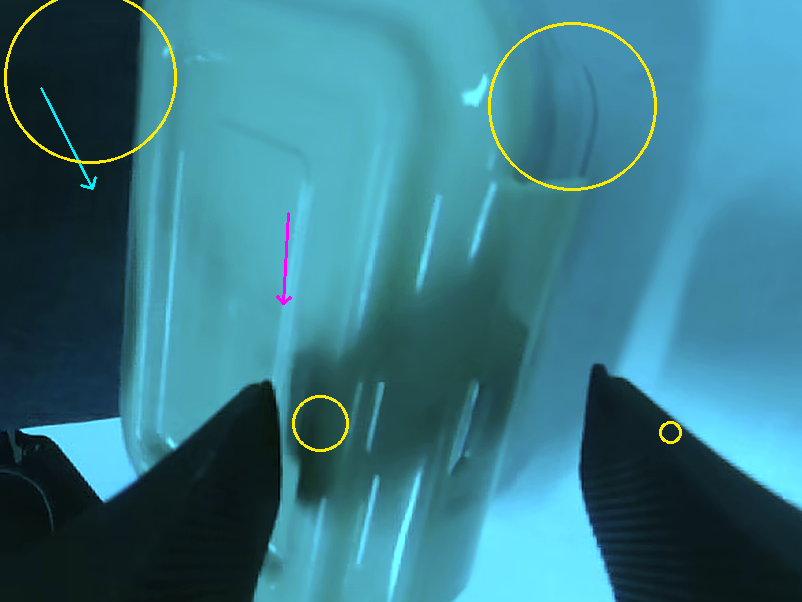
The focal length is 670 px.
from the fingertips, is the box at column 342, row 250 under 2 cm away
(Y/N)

N

